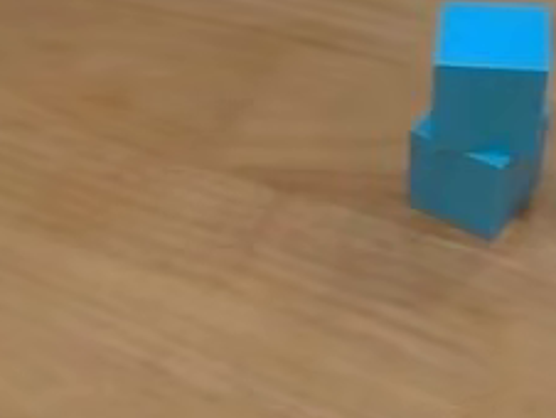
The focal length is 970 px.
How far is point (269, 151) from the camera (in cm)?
32.6
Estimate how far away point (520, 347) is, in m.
0.261
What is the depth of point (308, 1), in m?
0.386
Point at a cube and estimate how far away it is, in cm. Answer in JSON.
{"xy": [495, 50], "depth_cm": 25.5}
